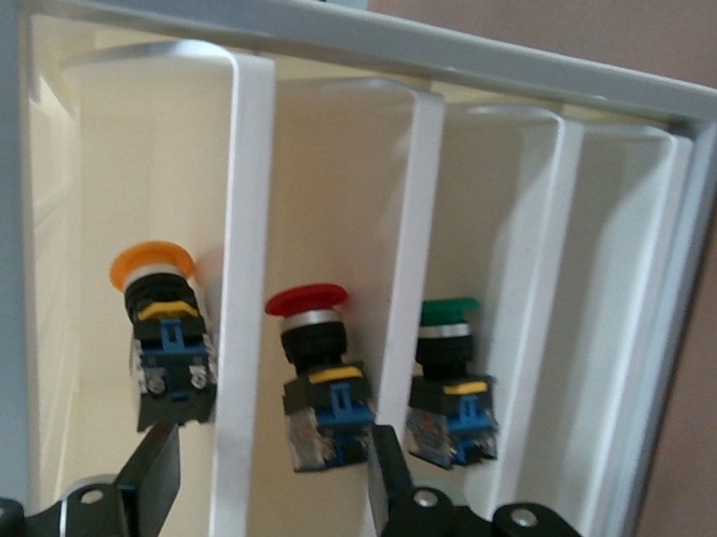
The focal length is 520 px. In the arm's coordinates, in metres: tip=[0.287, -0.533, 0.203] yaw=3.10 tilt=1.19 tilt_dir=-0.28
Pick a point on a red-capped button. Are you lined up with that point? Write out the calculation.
Red-capped button: pixel (307, 303)
Going straight down, the gripper lands at: (691, 415)
Offset right in the image ≈ -0.047 m
Offset up in the image ≈ 0.055 m
Image right, in the arm's axes = (cos(yaw), sin(yaw)) = (cos(3.10), sin(3.10)) = (-0.999, 0.042)
Image up, in the arm's axes = (-sin(yaw), cos(yaw)) = (-0.042, -0.999)
Move = offset right × image right + offset up × image up = -0.047 × (-0.999, 0.042) + 0.055 × (-0.042, -0.999) = (0.045, -0.057) m
New position = tip + move = (0.287, -0.533) + (0.045, -0.057) = (0.332, -0.590) m
Length of the move = √(0.045² + (-0.057)²) = 0.073 m
Lined up (within 0.02 m)? 0.073 ≥ 0.02, so no
